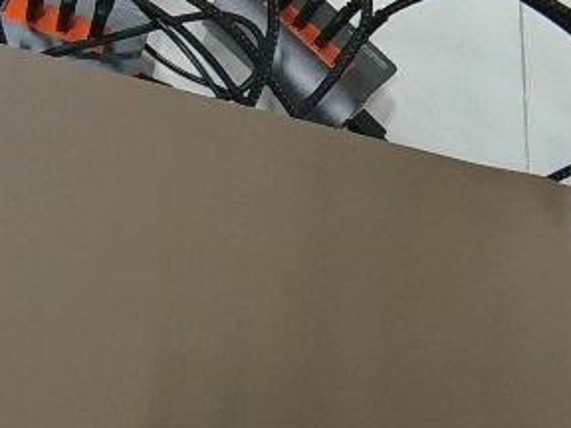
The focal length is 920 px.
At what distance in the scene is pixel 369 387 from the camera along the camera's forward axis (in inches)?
14.81

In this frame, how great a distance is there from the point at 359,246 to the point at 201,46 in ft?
0.455

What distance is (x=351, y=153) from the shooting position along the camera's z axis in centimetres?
41.5

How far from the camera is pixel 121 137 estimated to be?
0.380m

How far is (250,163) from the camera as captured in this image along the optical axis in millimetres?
396

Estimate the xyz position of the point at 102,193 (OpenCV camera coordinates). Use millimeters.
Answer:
(-73, -8, 368)

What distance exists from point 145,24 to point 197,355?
18.8 cm

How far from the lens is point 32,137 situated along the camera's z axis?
0.367m

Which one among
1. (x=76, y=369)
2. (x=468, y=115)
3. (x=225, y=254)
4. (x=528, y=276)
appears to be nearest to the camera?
(x=76, y=369)

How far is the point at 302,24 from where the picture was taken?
505mm

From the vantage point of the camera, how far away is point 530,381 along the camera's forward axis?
0.402 m

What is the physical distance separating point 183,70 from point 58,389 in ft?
0.700

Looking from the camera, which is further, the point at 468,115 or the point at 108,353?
the point at 468,115

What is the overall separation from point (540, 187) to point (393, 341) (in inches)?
4.58

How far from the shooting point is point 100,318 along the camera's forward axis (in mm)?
350

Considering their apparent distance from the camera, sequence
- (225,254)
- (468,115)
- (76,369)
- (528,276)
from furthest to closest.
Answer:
(468,115) → (528,276) → (225,254) → (76,369)

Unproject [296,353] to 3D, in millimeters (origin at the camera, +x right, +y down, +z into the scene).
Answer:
(4, 56, 371)

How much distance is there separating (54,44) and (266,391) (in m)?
0.207

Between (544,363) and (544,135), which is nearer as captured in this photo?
(544,363)

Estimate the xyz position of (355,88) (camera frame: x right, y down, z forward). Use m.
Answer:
(0.039, -0.070, 0.508)

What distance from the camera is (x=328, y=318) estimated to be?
382 mm
